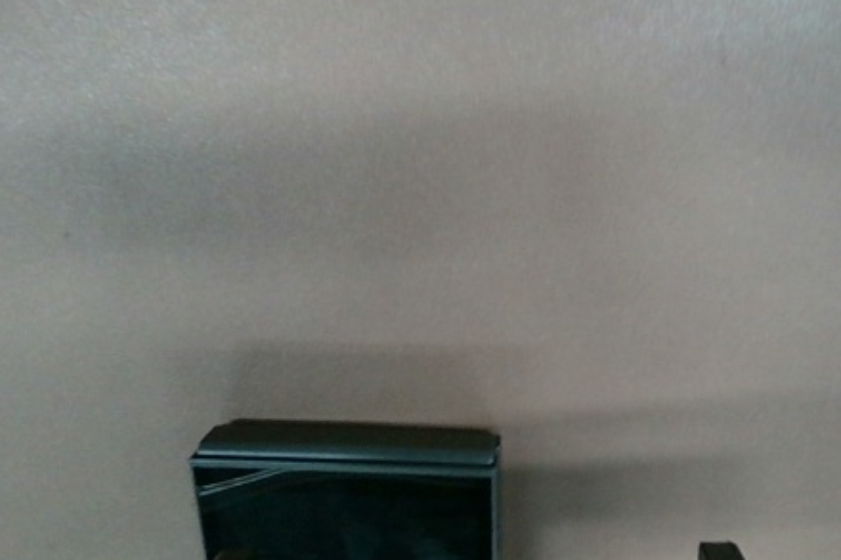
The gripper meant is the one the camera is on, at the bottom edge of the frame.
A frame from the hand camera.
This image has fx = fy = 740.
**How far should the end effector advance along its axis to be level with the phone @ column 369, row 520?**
6 millimeters

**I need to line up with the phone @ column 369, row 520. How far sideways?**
26 millimeters left

